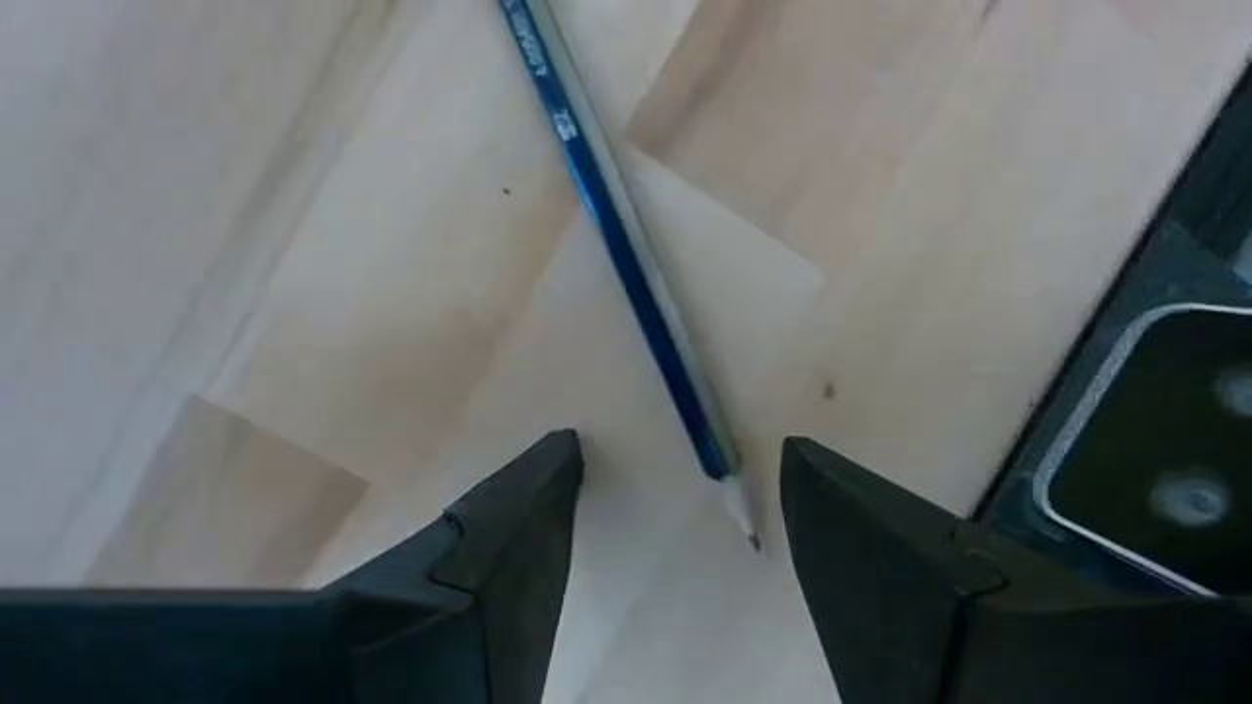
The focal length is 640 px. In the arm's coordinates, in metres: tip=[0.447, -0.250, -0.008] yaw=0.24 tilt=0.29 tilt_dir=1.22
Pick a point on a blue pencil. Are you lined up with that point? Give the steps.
Blue pencil: at (625, 270)
Going straight down, the gripper lands at: (685, 464)
Offset right in the picture: about -0.011 m
Offset up in the picture: about 0.034 m
Picture right, in the arm's axes = (cos(yaw), sin(yaw)) = (cos(0.24), sin(0.24)) = (0.971, 0.238)
Picture up, in the arm's axes = (-sin(yaw), cos(yaw)) = (-0.238, 0.971)
Move = offset right * picture right + offset up * picture up = -0.011 * (0.971, 0.238) + 0.034 * (-0.238, 0.971) = (-0.019, 0.030) m
New position = tip + move = (0.447, -0.250) + (-0.019, 0.030) = (0.428, -0.220) m
Distance to move = sqrt((-0.019)^2 + 0.030^2) = 0.036 m
Lined up (within 0.02 m)? 0.036 >= 0.02, so no
